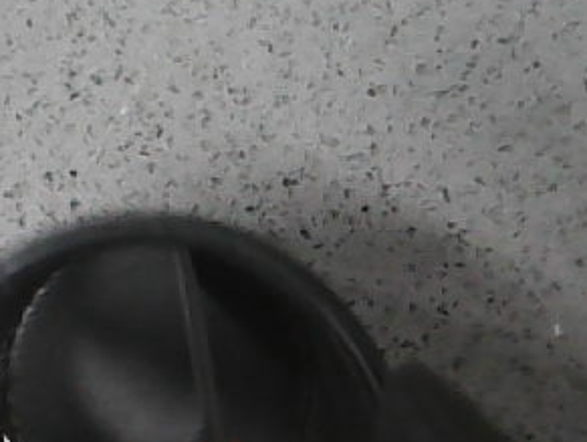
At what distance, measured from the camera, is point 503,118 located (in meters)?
0.267

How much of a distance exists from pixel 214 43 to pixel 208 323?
7.5 centimetres

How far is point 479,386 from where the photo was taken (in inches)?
10.26

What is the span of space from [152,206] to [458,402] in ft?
0.533

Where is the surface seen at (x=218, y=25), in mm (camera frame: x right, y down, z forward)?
(-20, -53, 263)

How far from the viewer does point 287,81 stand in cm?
26.4

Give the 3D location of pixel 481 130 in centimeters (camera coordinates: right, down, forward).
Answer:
(4.9, -2.4, 26.6)

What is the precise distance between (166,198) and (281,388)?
5.8 cm

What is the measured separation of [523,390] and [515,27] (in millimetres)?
95

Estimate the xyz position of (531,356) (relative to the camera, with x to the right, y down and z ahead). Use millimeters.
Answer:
(60, 34, 262)

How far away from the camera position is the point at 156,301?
0.255m

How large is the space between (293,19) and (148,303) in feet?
0.280

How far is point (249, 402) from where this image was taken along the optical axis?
0.847 feet

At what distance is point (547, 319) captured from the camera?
0.263 metres

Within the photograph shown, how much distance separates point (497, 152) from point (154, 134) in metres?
0.090

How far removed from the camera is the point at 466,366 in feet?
0.855

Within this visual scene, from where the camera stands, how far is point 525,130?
267 millimetres

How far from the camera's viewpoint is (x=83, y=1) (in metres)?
0.261
